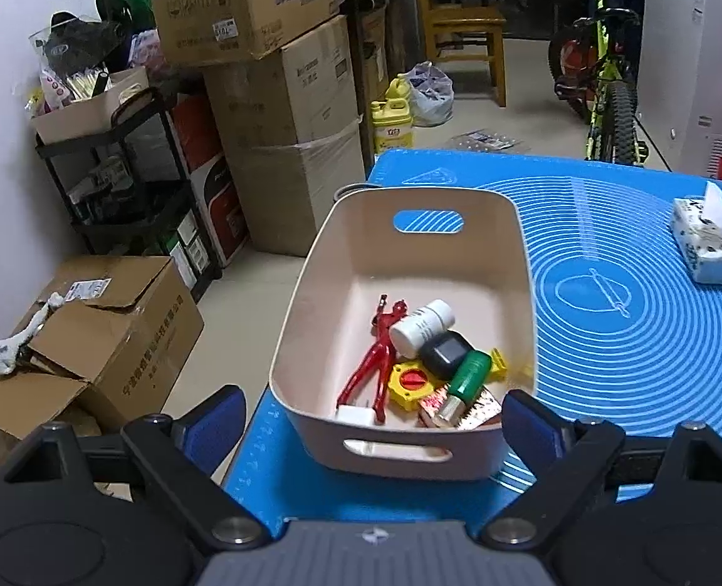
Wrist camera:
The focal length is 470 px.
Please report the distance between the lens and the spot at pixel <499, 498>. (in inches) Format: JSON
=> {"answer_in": 14}
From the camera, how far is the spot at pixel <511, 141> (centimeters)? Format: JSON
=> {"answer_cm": 170}
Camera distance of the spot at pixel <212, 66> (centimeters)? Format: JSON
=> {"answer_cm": 101}
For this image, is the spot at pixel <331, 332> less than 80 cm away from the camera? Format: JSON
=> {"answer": true}
